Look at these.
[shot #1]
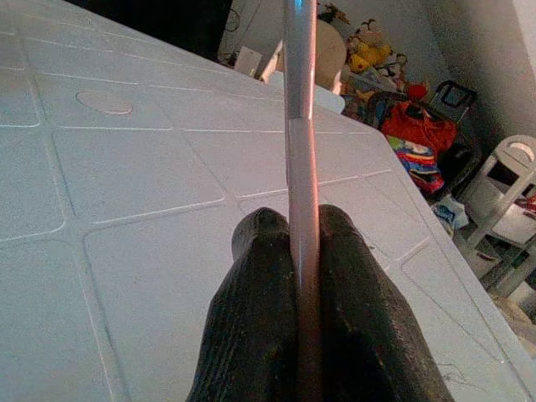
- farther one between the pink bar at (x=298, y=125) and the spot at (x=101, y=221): The spot at (x=101, y=221).
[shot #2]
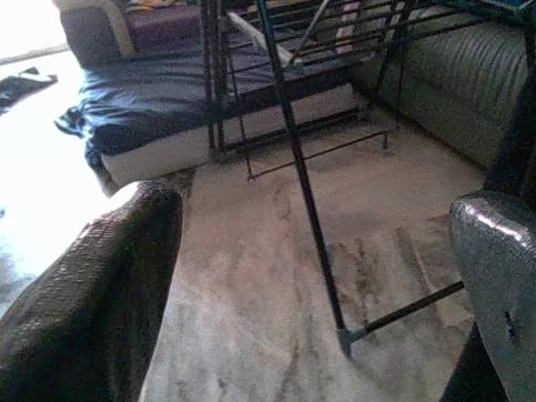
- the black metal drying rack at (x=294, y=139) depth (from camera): 74.6 centimeters.
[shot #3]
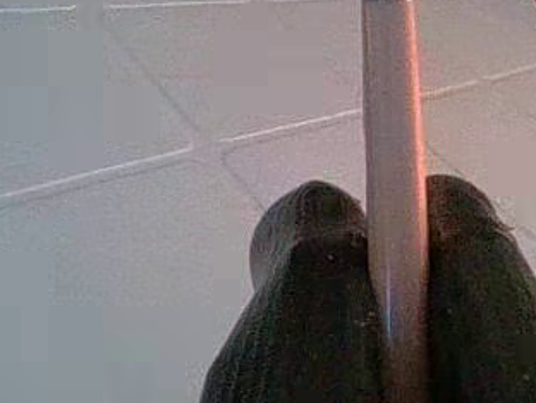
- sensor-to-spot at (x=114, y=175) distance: 21.2 centimeters.
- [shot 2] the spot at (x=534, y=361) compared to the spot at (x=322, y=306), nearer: The spot at (x=534, y=361).
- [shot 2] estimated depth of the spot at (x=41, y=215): 131.2 centimeters.
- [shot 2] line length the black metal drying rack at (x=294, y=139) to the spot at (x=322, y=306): 40.3 centimeters.
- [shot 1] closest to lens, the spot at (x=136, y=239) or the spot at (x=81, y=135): The spot at (x=136, y=239).
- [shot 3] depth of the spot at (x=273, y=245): 8.3 centimeters.
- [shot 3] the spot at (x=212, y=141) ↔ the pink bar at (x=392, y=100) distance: 16.2 centimeters.
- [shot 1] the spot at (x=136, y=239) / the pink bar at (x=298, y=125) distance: 12.6 centimeters.
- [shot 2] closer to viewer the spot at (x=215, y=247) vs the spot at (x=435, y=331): The spot at (x=435, y=331).
